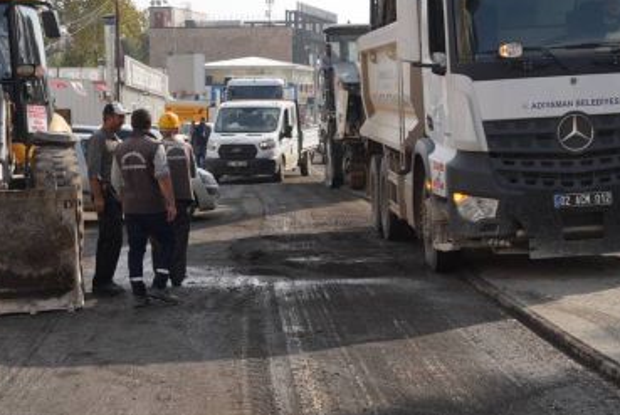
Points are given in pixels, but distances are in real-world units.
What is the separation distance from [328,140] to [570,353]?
21191 mm

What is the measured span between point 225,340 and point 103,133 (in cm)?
379

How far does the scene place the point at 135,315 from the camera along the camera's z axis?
11.6m

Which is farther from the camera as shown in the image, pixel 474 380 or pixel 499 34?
pixel 499 34

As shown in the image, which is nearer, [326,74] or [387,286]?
[387,286]

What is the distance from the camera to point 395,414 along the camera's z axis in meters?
7.53

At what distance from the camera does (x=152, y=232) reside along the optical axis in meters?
12.4

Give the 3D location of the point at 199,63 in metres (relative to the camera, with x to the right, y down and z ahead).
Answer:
(-4.87, -6.35, 56.24)

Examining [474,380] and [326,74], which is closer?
[474,380]

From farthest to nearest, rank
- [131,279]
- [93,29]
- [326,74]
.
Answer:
[93,29]
[326,74]
[131,279]

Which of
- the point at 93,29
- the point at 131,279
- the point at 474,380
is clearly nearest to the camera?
the point at 474,380

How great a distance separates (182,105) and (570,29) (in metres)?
38.5

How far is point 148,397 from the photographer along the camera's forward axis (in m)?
8.20

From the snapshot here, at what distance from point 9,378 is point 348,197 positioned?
18.7 m

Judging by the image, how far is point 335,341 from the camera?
998cm

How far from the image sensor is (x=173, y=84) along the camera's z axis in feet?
186

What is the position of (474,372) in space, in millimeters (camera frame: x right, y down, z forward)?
(1130, 1130, 8738)

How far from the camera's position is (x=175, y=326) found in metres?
10.9

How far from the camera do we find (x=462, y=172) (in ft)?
42.2

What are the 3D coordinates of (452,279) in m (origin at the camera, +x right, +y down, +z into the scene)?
(1.53, 0.77, 13.63)

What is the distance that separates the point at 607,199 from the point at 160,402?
6.31 m

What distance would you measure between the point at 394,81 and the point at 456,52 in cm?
405

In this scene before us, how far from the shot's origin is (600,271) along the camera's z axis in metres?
13.7
